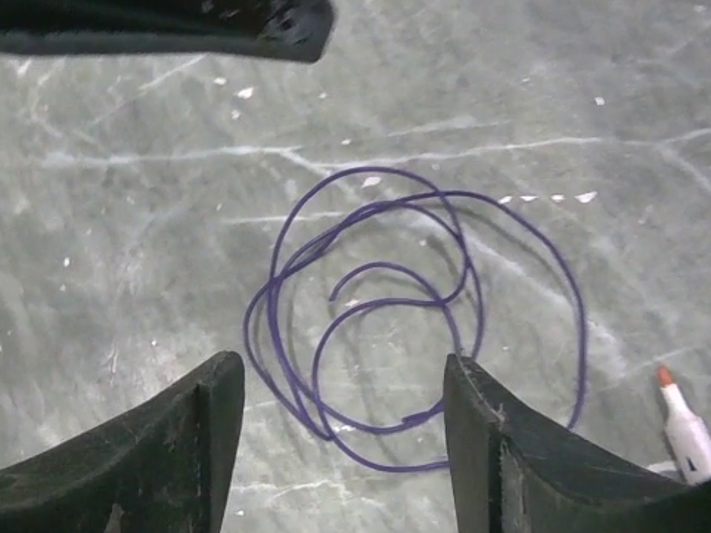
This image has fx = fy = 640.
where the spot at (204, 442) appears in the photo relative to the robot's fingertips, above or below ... below
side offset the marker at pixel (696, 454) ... right: 5 in
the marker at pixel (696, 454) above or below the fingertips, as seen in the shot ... below
